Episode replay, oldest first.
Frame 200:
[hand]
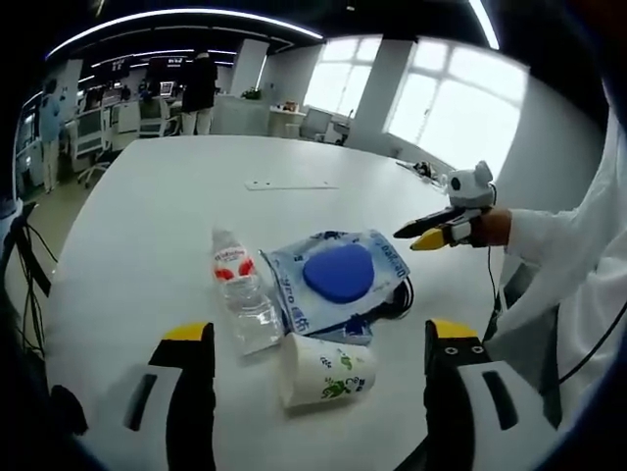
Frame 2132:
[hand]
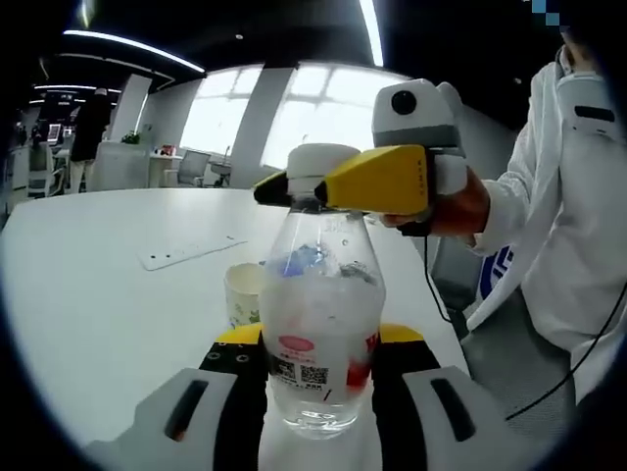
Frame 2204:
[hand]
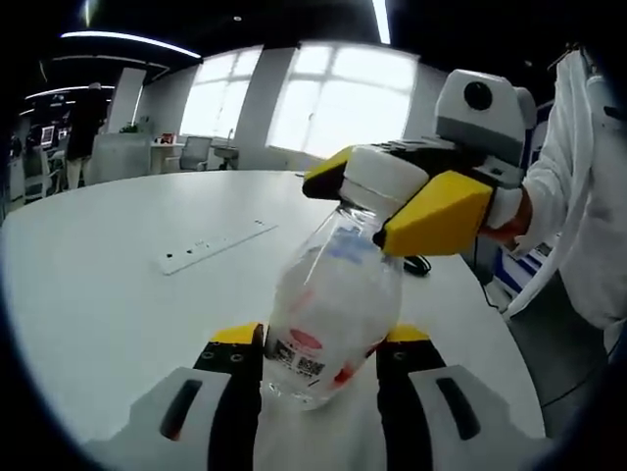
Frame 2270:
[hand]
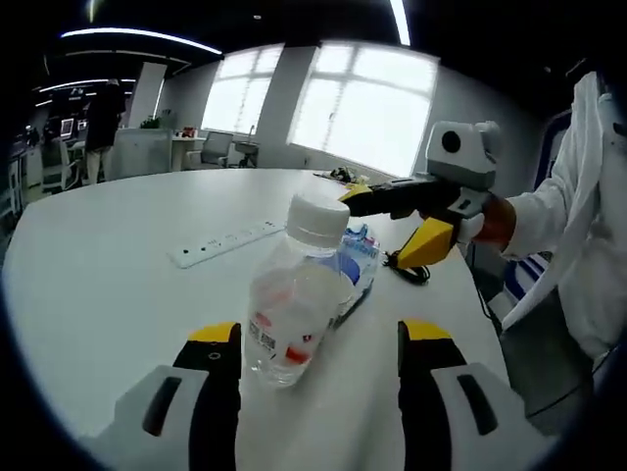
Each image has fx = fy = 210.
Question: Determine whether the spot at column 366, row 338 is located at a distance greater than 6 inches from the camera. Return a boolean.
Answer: True

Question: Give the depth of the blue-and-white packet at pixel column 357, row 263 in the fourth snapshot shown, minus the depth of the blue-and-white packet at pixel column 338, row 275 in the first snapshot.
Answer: 5.2 inches

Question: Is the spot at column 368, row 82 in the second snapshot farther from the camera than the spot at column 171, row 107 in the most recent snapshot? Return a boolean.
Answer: False

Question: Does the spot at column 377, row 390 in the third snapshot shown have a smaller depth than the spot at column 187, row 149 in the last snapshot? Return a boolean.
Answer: True

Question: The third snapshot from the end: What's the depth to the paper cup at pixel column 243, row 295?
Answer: 7.7 inches

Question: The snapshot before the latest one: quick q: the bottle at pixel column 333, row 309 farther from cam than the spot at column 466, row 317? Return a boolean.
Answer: False

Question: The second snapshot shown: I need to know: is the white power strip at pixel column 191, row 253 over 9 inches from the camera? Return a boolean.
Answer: True

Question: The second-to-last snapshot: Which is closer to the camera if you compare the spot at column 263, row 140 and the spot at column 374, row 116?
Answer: The spot at column 374, row 116

